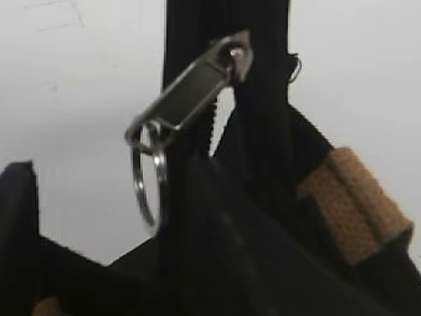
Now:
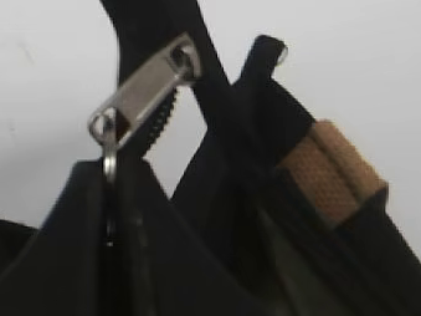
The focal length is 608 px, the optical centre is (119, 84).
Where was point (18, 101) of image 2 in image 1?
[64, 65]
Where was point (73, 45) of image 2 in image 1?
[127, 15]
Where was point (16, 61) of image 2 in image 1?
[67, 24]
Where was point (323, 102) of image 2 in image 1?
[383, 108]
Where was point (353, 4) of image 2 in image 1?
out of view
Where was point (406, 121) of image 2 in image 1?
out of view
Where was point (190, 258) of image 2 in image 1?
on the gripper
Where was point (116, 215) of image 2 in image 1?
on the gripper
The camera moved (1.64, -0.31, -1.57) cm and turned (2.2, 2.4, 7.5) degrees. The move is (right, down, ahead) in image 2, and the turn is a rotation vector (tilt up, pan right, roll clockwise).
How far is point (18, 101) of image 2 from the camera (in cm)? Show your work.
In image 1: (64, 65)
Lens distortion: small
Corrected for the turn = (64, 65) rotated by (-2.2, -2.4, -7.5) degrees = (38, 97)
Parallax in x = 38 - 18 = 20 px
Pixels from centre = 38 - 119 = -81 px
Depth = (focal length * move right - pixels from centre * move ahead) / parallax = (608 * 1.64 - (-81) * (-1.57)) / 20 = (997.12 - 127.17) / 20 = 869.95 / 20 = 43.5 cm
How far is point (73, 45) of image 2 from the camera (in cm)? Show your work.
In image 1: (127, 15)
Lens distortion: small
Corrected for the turn = (127, 15) rotated by (-2.2, -2.4, -7.5) degrees = (94, 40)
Parallax in x = 94 - 73 = 21 px
Pixels from centre = 94 - 119 = -25 px
Depth = (focal length * move right - pixels from centre * move ahead) / parallax = (608 * 1.64 - (-25) * (-1.57)) / 21 = (997.12 - 39.25) / 21 = 957.87 / 21 = 45.6 cm
